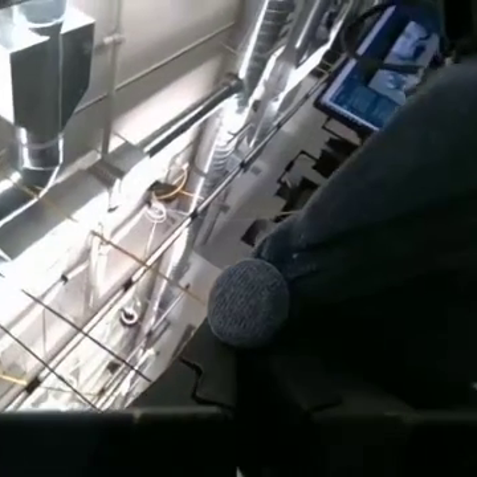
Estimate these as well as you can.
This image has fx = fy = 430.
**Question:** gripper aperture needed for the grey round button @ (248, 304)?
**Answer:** 0.6 inches

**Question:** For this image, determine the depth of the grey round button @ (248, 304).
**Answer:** 3.3 inches

